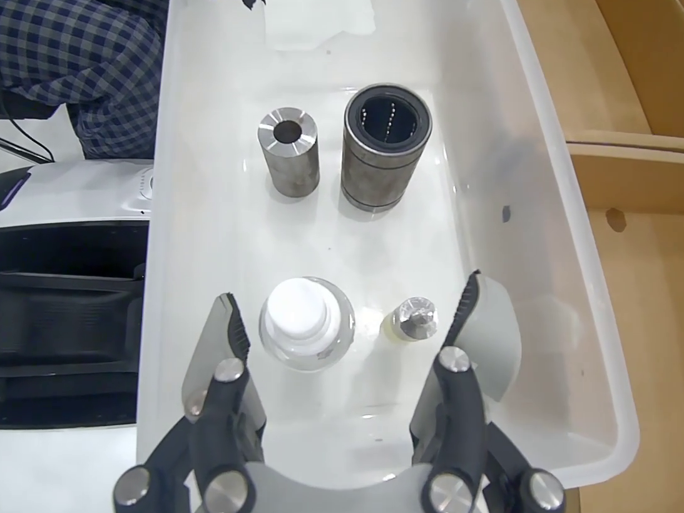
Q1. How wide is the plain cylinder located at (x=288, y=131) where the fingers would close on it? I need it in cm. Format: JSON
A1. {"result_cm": 3.5}

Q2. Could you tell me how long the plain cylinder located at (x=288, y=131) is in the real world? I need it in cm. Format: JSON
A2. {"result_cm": 6.1}

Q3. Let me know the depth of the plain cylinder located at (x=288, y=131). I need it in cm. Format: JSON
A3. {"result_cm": 19.5}

